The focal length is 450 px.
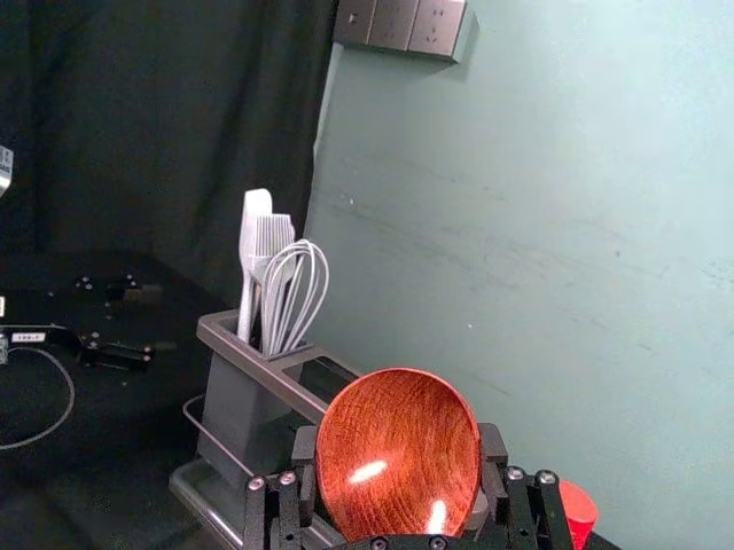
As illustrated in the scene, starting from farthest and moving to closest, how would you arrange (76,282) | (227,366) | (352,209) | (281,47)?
(352,209)
(281,47)
(76,282)
(227,366)

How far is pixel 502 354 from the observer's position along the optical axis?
799 mm

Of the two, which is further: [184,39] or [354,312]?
[354,312]

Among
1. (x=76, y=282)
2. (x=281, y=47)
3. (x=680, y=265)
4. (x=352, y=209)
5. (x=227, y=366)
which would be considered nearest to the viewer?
(x=227, y=366)

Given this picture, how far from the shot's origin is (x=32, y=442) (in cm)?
39.7

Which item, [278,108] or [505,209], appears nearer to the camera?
[505,209]

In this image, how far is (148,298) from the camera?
1.526 ft

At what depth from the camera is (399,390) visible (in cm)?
16.1

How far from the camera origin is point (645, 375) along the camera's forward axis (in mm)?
676

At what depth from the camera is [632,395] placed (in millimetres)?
691

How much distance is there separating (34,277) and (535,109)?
2.663 ft

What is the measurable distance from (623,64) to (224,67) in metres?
0.635

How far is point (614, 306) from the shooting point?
689 millimetres

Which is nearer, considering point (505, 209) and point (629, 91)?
point (629, 91)

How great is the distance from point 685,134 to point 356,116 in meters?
0.551

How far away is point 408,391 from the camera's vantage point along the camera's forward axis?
0.161 meters

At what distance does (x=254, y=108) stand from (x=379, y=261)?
0.378 metres

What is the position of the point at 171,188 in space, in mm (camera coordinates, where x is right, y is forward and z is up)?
(-359, 829, 162)

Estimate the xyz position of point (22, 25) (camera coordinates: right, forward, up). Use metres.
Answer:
(-0.477, 0.622, 0.347)

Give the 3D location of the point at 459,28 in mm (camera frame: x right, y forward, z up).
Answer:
(150, 724, 401)

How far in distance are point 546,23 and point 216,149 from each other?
1.954 ft

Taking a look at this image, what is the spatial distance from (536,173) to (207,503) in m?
0.643

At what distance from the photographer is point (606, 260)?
686mm
